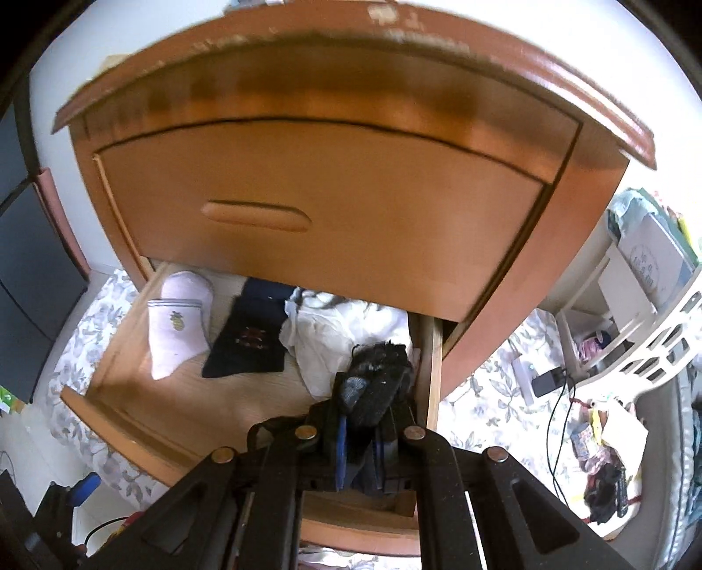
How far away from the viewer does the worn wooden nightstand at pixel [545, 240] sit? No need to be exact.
about 122 millimetres
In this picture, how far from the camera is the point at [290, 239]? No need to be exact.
about 176 millimetres
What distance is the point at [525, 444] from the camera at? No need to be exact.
about 401 millimetres
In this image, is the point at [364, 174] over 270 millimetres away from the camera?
no
